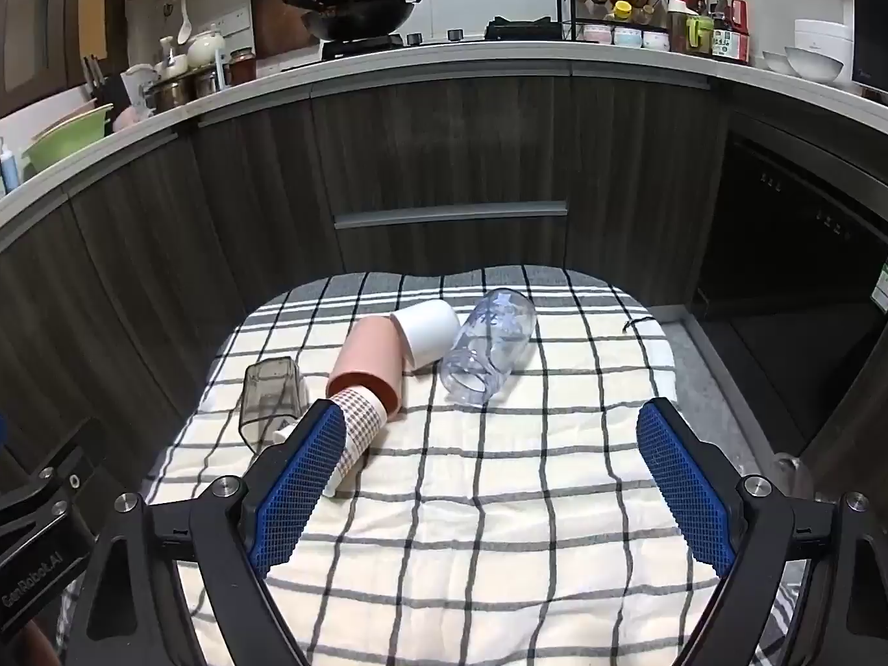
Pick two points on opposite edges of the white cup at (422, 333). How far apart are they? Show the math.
Actual size: about 6.6 cm
Edge pixels: (402, 341), (459, 321)
Apparent size = sqrt((459 - 402)^2 + (341 - 321)^2) = 60 px
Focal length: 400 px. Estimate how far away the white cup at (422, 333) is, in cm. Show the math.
Depth = focal length * actual size / apparent size = 400 * 6.6 / 60 = 44.0 cm
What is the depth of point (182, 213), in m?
0.778
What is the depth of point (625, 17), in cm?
94.4
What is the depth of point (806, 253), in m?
0.586
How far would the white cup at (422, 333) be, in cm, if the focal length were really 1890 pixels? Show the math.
Depth = focal length * actual size / apparent size = 1890 * 6.6 / 60 = 207.9 cm
